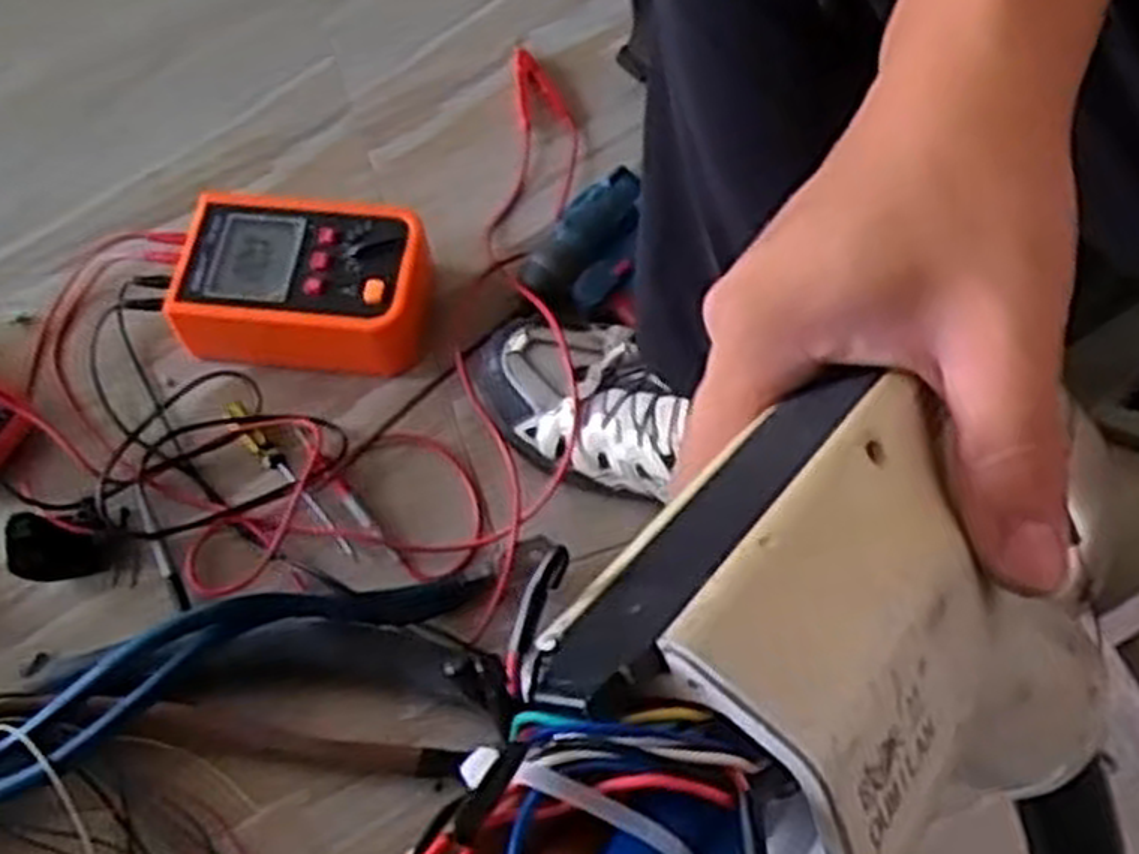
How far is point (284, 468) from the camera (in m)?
0.76
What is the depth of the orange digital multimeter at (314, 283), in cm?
81.1
